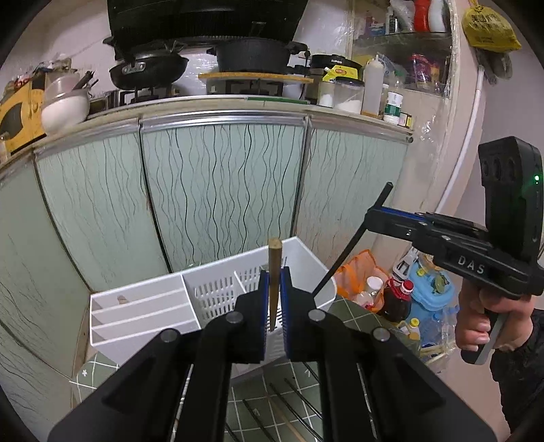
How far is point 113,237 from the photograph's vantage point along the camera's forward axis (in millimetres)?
550

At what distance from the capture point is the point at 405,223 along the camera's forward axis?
0.136 m

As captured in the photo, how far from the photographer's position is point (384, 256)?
0.833m

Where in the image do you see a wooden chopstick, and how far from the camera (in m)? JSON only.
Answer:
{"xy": [274, 265], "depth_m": 0.111}

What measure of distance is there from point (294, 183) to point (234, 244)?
283 mm

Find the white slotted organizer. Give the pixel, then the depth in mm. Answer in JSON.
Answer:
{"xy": [136, 299], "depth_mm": 152}

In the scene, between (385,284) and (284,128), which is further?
(385,284)

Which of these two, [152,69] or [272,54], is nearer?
[152,69]

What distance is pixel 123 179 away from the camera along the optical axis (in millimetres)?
465

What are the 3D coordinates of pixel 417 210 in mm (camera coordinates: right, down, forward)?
(542, -58, 645)

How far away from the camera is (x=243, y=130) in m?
0.490

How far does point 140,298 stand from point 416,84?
3.284 ft

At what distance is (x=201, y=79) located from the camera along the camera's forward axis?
0.514m

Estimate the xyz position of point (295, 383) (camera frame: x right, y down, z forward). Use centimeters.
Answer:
(3.5, 23.5, 24.6)

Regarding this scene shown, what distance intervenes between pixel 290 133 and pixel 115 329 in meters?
0.553

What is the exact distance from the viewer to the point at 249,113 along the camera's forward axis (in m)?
0.466

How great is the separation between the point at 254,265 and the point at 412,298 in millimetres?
778

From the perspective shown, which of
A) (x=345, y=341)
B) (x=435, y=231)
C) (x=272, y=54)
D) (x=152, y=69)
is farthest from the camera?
(x=272, y=54)

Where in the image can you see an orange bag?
(360,272)

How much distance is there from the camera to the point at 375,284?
70.0 centimetres
